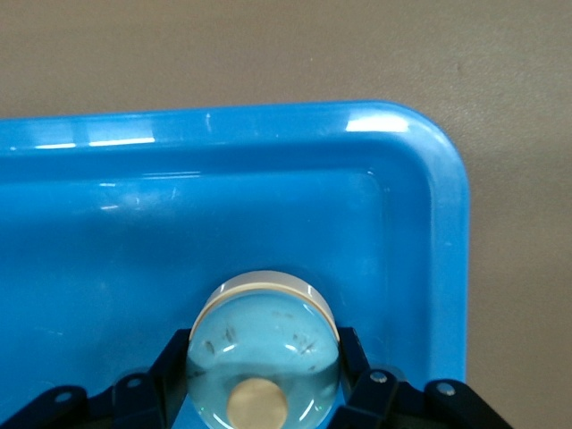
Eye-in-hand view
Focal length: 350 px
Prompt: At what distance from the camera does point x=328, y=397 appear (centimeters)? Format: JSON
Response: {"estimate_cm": 11.9}

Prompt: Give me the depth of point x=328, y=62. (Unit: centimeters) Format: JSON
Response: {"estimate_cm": 15.3}

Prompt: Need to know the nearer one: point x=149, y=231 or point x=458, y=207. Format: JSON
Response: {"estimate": "point x=458, y=207"}

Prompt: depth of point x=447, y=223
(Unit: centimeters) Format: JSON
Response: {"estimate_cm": 12.8}

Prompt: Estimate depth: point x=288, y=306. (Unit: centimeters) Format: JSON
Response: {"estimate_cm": 11.9}

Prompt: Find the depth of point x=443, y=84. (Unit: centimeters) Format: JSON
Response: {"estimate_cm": 15.1}

